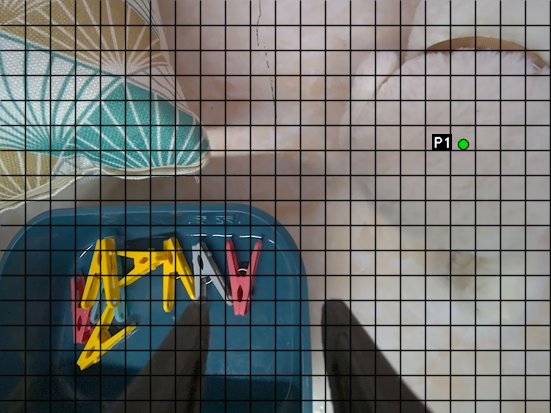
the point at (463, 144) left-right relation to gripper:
right
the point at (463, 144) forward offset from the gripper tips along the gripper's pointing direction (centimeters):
7
